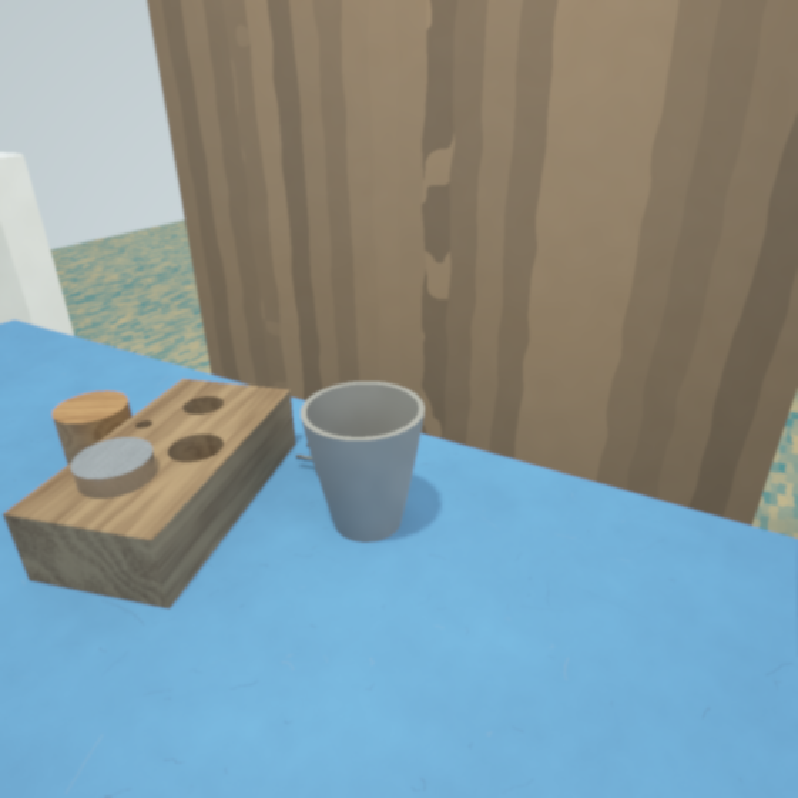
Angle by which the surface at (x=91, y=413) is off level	1°
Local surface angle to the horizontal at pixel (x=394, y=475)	80°
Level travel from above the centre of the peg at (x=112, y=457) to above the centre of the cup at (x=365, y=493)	162 mm
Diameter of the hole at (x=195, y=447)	38 mm
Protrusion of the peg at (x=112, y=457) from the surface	15 mm
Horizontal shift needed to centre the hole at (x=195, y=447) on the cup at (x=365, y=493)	121 mm
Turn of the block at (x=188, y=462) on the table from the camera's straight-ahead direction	14°
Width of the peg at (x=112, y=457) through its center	49 mm
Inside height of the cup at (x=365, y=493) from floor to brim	89 mm
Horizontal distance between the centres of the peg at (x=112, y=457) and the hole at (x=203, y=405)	102 mm
